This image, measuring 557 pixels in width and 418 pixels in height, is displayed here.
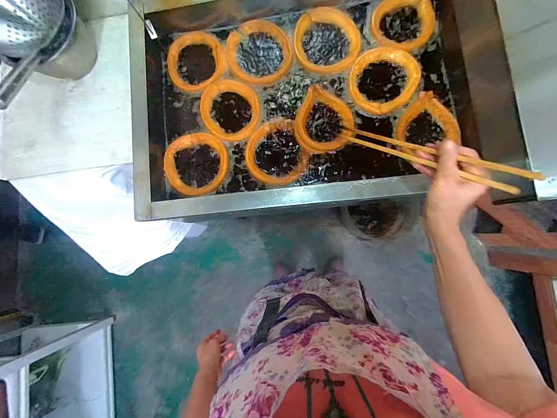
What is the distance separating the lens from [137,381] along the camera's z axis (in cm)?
144.1

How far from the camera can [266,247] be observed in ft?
4.661

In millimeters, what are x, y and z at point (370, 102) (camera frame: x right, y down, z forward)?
(235, -272, 625)

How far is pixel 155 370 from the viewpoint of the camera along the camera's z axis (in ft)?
4.773

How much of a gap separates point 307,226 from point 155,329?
1.103 m

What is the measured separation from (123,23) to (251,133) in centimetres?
51.8

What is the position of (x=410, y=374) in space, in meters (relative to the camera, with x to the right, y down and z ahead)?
(0.116, 0.145, 0.216)

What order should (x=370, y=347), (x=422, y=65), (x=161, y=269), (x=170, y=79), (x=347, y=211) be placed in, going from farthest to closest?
(x=161, y=269) → (x=347, y=211) → (x=170, y=79) → (x=422, y=65) → (x=370, y=347)

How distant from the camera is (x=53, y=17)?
61.6 centimetres

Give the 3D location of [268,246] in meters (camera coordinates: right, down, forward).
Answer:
(-0.057, 0.217, 1.426)

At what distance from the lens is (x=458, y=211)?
342mm

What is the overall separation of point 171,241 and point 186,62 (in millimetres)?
649

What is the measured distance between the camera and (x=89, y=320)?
152.6 cm

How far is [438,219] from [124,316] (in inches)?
68.13

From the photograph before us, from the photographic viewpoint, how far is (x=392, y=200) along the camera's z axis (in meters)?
1.185

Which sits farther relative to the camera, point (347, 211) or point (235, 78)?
point (347, 211)

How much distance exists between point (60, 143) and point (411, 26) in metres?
1.035

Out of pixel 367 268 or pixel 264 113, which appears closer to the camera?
pixel 264 113

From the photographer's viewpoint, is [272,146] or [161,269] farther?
[161,269]

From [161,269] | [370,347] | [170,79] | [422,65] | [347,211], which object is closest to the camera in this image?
[370,347]

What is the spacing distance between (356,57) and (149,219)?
66.3cm

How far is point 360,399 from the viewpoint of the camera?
204mm

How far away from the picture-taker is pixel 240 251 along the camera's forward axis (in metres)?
1.423
